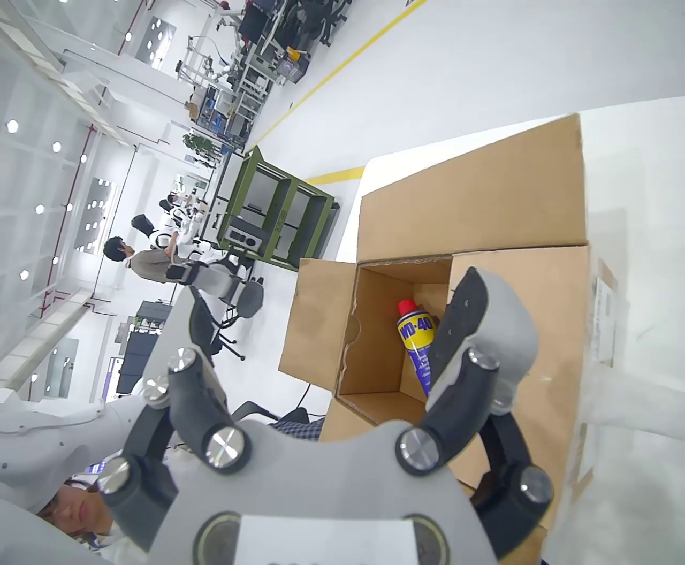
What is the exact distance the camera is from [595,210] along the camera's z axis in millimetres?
304

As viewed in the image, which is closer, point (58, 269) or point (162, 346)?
point (162, 346)

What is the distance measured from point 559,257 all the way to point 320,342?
0.350 metres

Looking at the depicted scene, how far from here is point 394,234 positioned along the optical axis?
0.375 meters

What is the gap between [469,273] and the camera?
0.096 metres

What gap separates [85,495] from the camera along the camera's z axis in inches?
23.77

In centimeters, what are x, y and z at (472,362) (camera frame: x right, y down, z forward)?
(3.9, 2.4, 6.8)

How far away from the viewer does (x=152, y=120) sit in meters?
5.626

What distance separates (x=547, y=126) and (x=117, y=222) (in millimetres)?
7183

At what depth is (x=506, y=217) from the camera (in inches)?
9.81

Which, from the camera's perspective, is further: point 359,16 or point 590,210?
point 359,16

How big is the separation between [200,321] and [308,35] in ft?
16.402

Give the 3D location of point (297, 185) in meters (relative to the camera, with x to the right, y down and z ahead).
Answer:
(-0.246, -0.640, 1.872)

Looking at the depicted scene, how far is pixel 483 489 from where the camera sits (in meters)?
0.065

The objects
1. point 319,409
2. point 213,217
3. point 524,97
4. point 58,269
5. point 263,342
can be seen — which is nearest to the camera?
point 524,97

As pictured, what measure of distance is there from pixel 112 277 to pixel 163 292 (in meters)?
1.153

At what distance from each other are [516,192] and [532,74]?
1380 mm

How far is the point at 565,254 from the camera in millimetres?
204

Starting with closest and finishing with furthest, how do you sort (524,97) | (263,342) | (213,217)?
(524,97)
(213,217)
(263,342)

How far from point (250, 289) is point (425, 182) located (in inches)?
12.02

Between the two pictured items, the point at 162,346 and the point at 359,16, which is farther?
the point at 359,16

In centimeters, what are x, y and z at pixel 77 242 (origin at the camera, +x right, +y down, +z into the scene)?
(-539.2, -67.6, 523.8)

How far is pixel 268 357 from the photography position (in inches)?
92.43
